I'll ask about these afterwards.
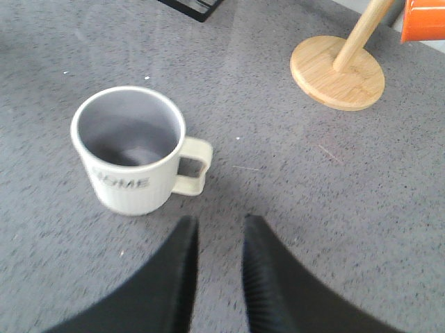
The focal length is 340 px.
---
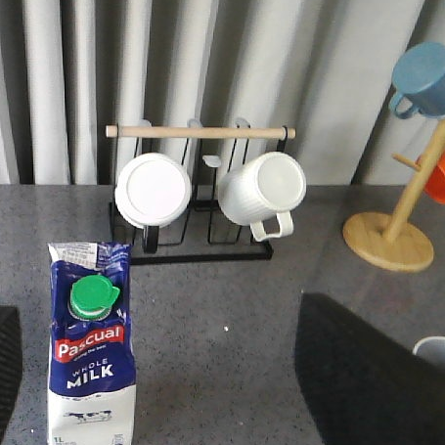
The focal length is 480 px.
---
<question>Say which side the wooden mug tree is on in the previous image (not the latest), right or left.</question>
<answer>right</answer>
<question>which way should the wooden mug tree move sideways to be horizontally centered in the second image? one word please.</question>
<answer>left</answer>
